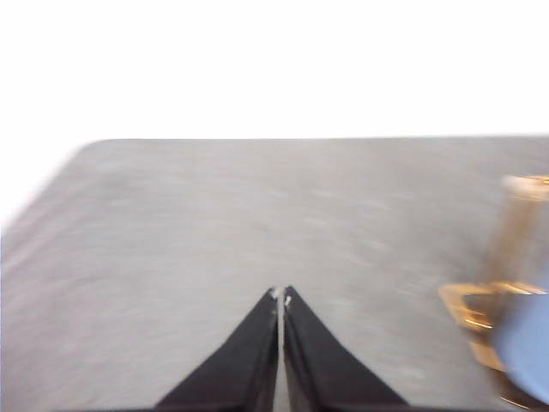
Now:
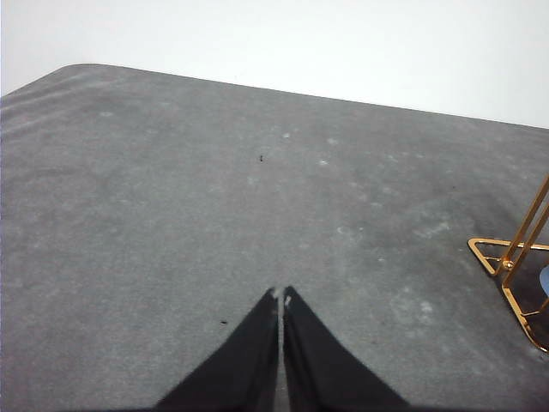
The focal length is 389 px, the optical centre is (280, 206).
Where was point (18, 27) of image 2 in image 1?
[31, 119]
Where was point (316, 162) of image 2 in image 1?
[310, 222]
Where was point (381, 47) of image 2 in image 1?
[360, 92]
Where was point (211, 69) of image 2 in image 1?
[208, 132]
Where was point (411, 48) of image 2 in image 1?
[388, 88]
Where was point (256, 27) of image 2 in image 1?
[243, 90]
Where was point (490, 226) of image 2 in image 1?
[468, 271]
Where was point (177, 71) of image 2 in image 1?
[178, 137]
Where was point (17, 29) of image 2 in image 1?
[31, 121]
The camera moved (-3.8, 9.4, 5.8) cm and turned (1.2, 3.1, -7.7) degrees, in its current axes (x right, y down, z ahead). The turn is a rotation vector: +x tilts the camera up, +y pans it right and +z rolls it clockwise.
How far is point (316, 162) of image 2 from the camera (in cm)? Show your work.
Same point in image 1: (310, 222)
Lens distortion: small
With the camera's turn undone = (310, 222) rotated by (-1.2, -3.1, 7.7) degrees = (286, 233)
Parallax in y = 233 - 162 = 71 px
Pixels from centre = 233 - 206 = 27 px
Depth = (focal length * move down - pixels from centre * move ahead) / parallax = (389 * 9.4 - 27 * 5.8) / 71 = (3656.6 - 156.6) / 71 = 3500 / 71 = 49.3 cm
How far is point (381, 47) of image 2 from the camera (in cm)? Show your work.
Same point in image 1: (360, 92)
Lens distortion: small
With the camera's turn undone = (360, 92) rotated by (-1.2, -3.1, 7.7) degrees = (352, 112)
Parallax in y = 112 - 47 = 65 px
Pixels from centre = 112 - 206 = -94 px
Depth = (focal length * move down - pixels from centre * move ahead) / parallax = (389 * 9.4 - (-94) * 5.8) / 65 = (3656.6 - (-545.2)) / 65 = 4201.8 / 65 = 64.6 cm
